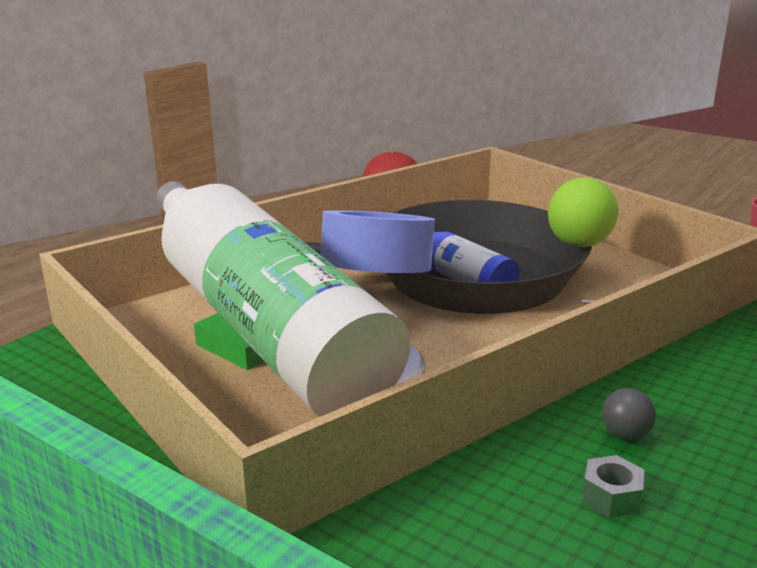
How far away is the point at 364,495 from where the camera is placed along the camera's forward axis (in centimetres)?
57.7

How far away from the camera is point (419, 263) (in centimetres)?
75.5

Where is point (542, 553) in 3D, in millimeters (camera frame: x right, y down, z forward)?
(106, 173, 526)

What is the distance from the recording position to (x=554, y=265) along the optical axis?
920 mm

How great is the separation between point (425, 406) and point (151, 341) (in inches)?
12.35

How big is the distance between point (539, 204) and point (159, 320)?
1.671 ft

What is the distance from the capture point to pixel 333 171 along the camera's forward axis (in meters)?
4.242

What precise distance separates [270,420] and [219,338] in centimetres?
11.6

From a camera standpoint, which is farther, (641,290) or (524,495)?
(641,290)

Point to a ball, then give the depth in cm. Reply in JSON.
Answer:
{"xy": [628, 414], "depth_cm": 61.3}

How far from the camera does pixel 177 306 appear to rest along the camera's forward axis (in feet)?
2.761

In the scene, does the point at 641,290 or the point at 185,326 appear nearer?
the point at 641,290

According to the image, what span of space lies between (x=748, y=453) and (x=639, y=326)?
0.149m

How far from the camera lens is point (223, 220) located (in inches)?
25.73

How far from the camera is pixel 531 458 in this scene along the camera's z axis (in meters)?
0.615

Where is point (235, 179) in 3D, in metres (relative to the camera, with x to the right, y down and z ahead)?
(-0.691, -0.505, 3.959)

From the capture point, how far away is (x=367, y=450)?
563mm

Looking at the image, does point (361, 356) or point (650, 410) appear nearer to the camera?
point (361, 356)
